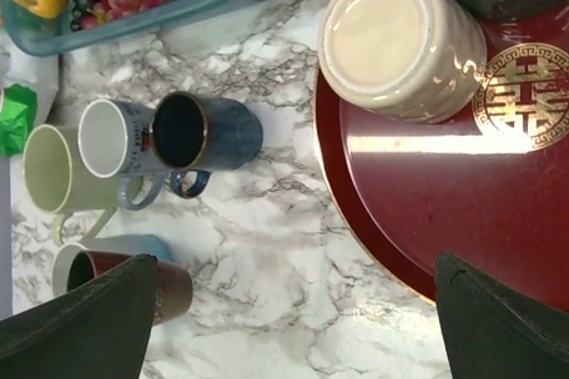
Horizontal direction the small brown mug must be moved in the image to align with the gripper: right.
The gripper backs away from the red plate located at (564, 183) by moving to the left.
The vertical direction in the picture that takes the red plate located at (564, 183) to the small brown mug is down.
